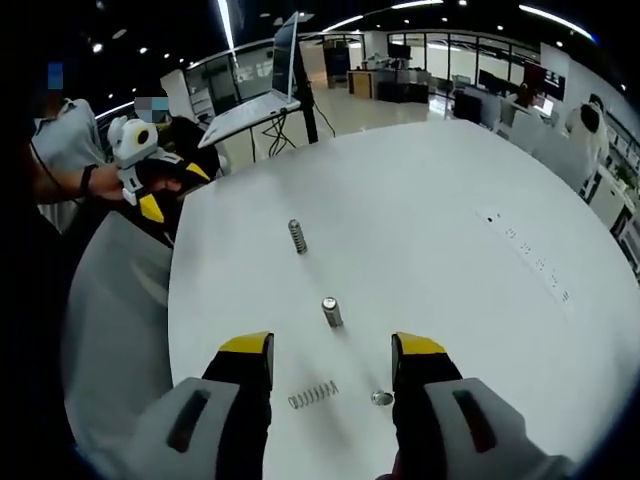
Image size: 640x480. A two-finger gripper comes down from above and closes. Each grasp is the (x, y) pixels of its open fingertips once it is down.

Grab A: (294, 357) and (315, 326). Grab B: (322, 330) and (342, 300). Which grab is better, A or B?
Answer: B

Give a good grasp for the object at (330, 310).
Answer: [[316, 319], [350, 310]]

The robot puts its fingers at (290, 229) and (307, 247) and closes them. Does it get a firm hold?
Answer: Yes

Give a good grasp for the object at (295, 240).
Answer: [[279, 249], [317, 230]]

